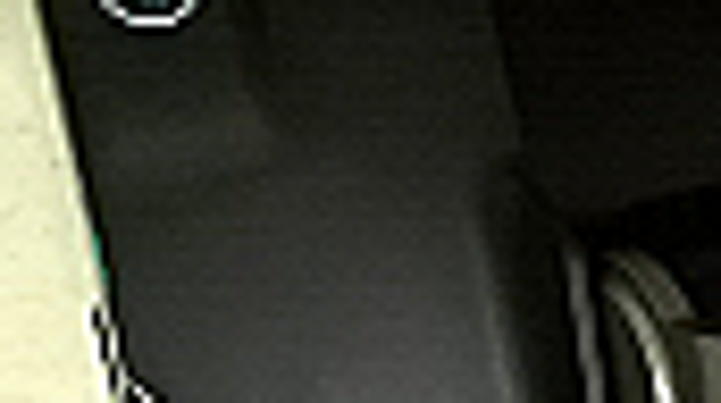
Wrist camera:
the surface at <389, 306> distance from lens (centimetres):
40.9
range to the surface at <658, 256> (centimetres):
36.5
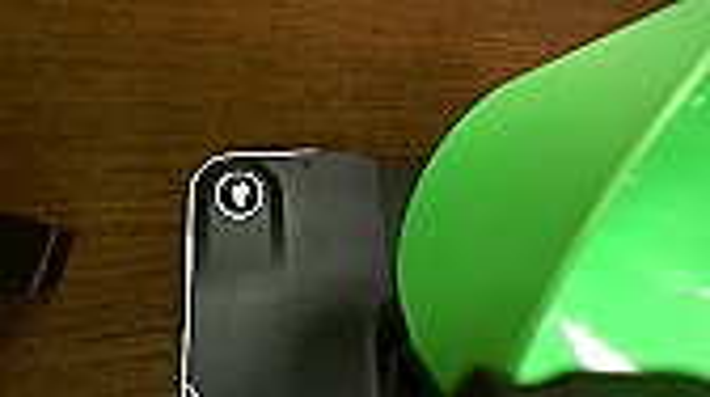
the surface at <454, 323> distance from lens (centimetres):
10.0
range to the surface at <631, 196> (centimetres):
15.8
